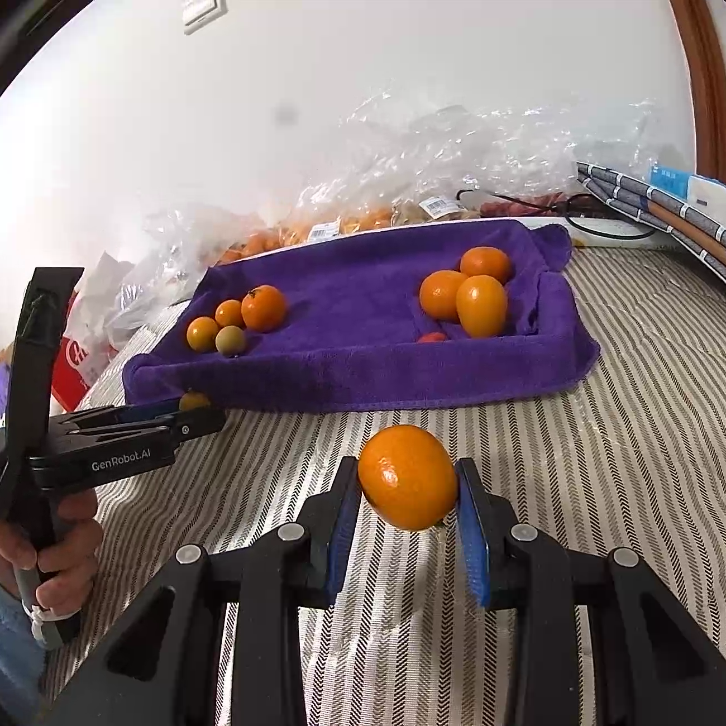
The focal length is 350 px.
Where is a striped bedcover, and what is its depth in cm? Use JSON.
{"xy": [700, 449], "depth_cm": 12.9}
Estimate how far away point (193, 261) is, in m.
0.363
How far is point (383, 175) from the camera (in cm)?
42.1
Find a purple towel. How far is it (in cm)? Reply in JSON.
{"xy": [345, 349], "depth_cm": 18.3}
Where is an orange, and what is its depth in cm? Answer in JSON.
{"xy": [405, 469], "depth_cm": 10.0}
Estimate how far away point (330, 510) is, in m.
0.084
